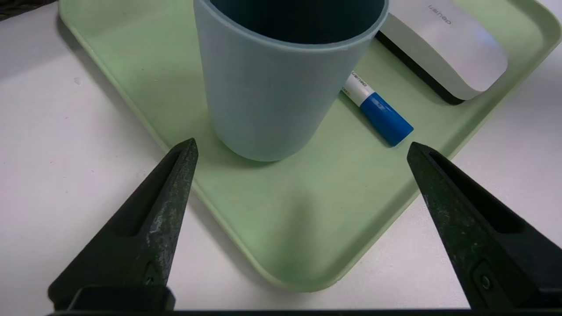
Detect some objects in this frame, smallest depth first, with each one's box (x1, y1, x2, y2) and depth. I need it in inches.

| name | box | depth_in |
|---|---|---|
| blue-gray cup | [194, 0, 388, 161] | 3.7 |
| green tray | [59, 0, 561, 291] | 6.7 |
| blue whiteboard marker | [342, 72, 414, 147] | 7.6 |
| white whiteboard eraser | [377, 0, 508, 104] | 8.2 |

